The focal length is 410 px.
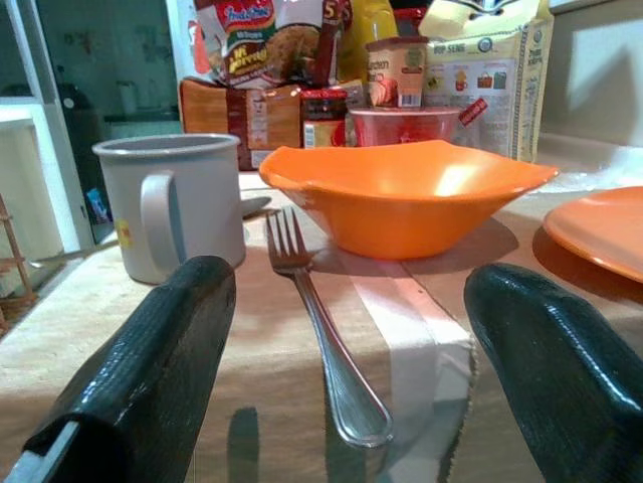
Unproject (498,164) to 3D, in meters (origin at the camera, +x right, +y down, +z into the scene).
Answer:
(0.133, -0.058, 0.311)

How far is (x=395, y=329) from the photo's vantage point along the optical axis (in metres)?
0.199

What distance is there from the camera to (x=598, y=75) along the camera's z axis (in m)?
0.534

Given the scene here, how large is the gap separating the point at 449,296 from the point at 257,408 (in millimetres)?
117

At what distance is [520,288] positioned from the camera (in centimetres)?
8.3

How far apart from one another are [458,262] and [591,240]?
0.080m

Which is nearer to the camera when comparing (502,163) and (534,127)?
(502,163)

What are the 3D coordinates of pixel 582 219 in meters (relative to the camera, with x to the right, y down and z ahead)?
(0.186, -0.015, 0.293)

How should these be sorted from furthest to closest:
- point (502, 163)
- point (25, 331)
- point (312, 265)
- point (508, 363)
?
point (502, 163), point (312, 265), point (25, 331), point (508, 363)

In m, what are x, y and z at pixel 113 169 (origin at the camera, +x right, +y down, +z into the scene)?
(-0.118, -0.039, 0.226)

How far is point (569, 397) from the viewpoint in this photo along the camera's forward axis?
0.216 feet

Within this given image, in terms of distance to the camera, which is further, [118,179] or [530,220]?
[530,220]

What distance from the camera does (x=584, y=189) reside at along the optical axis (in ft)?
1.425

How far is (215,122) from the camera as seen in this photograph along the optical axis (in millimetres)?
556

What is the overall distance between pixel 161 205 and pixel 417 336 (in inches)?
5.50

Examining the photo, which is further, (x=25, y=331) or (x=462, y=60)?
(x=462, y=60)

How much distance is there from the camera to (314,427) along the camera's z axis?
18.5 centimetres

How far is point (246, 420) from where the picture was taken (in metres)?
0.182

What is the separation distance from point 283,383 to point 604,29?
23.94 inches

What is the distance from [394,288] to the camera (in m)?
0.237

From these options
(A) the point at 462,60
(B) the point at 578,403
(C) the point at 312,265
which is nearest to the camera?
(B) the point at 578,403

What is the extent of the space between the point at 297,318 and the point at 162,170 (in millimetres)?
107
